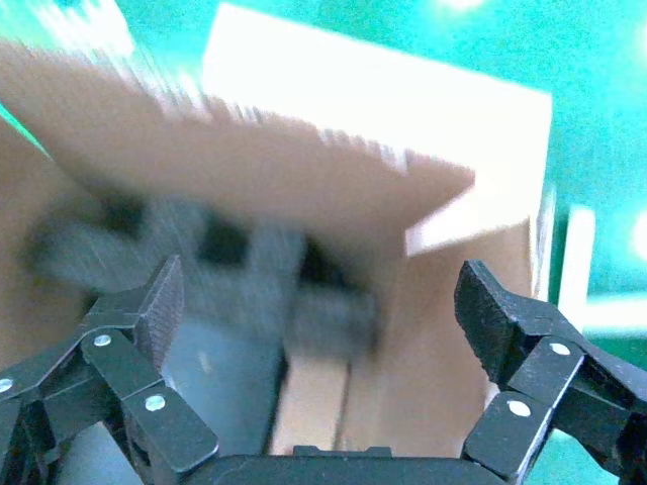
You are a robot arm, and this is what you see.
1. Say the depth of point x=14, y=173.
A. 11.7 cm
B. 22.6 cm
B. 22.6 cm
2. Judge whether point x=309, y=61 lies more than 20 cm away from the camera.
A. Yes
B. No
A. Yes
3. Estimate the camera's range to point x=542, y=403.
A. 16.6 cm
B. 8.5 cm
B. 8.5 cm
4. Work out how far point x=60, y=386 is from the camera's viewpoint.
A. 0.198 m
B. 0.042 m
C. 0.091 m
C. 0.091 m
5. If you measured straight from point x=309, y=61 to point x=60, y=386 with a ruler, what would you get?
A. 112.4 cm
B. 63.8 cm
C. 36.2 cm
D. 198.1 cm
C. 36.2 cm
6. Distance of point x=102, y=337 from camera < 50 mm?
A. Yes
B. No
B. No
